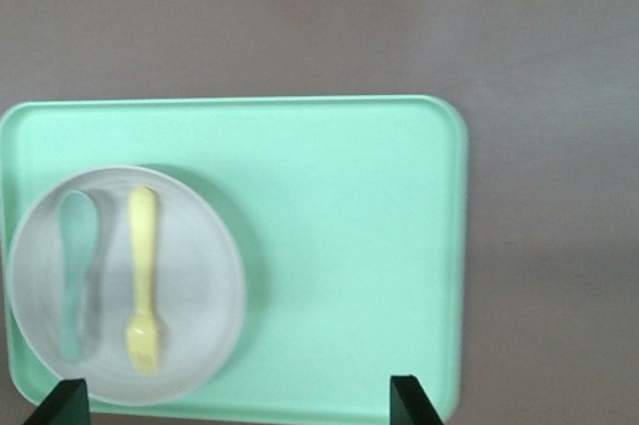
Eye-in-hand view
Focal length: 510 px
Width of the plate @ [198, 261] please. 19.2cm
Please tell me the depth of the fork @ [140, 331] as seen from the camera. 42.0cm
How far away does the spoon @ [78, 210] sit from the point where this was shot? 40.8cm
